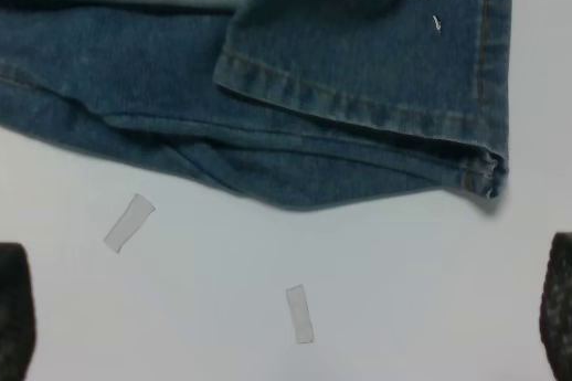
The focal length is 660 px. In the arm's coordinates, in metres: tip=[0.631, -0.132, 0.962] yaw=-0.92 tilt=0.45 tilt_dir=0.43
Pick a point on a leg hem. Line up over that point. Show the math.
Leg hem: pixel (353, 110)
Where the gripper would land: (224, 200)
Error right in the picture ≈ 0.063 m
Error up in the picture ≈ 0.044 m
Picture right, in the arm's axes = (cos(yaw), sin(yaw)) = (cos(-0.92), sin(-0.92)) = (0.606, -0.796)
Picture up, in the arm's axes = (-sin(yaw), cos(yaw)) = (0.796, 0.606)
Move = error right × picture right + error up × picture up = 0.063 × (0.606, -0.796) + 0.044 × (0.796, 0.606) = (0.073, -0.023) m
Goal = tip + move = (0.631, -0.132) + (0.073, -0.023) = (0.704, -0.155) m
Length of the move = √(0.073² + (-0.023)²) = 0.077 m
Lined up already (within 0.02 m)? 0.077 ≥ 0.02, so no
